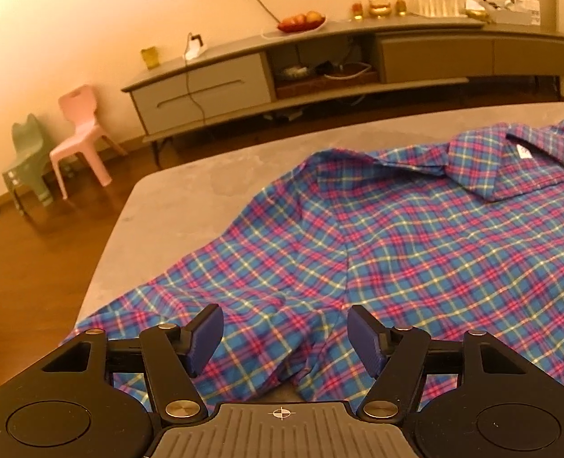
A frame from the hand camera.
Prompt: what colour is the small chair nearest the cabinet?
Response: pink

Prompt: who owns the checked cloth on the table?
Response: can't tell from the photo

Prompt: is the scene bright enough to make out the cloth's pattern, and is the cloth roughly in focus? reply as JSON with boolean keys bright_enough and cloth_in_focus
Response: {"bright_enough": true, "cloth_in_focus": true}

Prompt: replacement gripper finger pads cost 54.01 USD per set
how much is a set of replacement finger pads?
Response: 54.01 USD

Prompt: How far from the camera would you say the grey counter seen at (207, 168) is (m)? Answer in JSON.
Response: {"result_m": 0.47}

